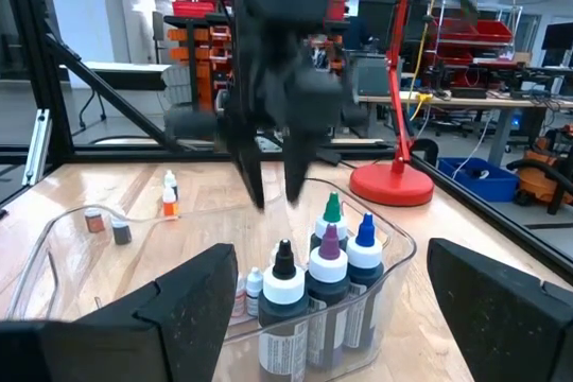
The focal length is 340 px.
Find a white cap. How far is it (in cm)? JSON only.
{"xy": [283, 291], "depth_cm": 22.1}
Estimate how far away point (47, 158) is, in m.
0.643
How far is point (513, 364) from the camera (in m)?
0.069
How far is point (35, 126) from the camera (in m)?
0.617
